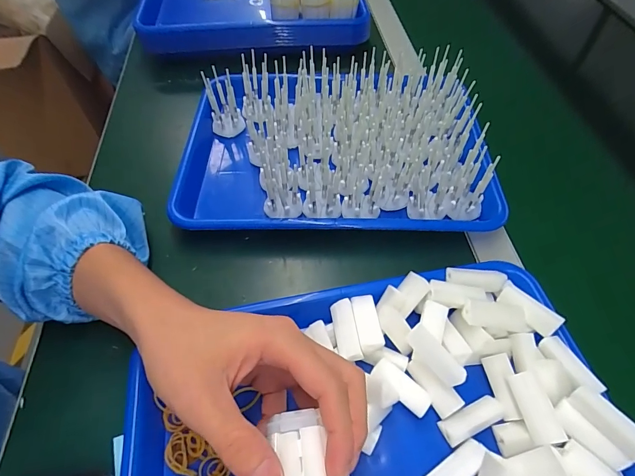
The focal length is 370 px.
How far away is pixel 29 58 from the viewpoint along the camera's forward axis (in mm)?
1063

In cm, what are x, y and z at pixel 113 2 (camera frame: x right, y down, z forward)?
(-46.9, -54.1, 85.5)

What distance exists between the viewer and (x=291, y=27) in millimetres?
522

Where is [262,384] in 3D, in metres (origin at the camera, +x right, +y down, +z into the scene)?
(-0.038, 0.100, 0.254)

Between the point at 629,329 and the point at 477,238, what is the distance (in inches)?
18.35

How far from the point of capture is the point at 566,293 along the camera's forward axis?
636 mm

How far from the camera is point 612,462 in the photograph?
0.24 metres

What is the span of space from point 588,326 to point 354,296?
1.820ft

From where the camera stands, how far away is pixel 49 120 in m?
1.16

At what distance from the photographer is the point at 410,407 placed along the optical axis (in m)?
0.27

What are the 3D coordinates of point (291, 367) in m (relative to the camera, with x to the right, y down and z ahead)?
(-0.014, 0.070, 0.200)

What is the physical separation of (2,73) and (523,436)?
4.855 feet

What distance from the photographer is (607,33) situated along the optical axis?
1353 mm

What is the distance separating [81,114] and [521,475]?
136.3 cm

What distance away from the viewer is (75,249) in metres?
0.28

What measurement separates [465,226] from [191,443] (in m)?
0.29

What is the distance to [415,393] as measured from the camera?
0.885ft

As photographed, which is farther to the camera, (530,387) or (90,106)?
(90,106)

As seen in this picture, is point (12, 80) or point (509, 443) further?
point (12, 80)

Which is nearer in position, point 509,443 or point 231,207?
point 509,443

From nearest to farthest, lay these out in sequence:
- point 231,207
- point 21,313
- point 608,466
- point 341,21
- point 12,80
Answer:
point 608,466 → point 21,313 → point 231,207 → point 341,21 → point 12,80

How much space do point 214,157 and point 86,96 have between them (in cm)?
96.7

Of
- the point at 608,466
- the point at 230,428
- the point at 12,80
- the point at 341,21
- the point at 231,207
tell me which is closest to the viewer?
the point at 230,428
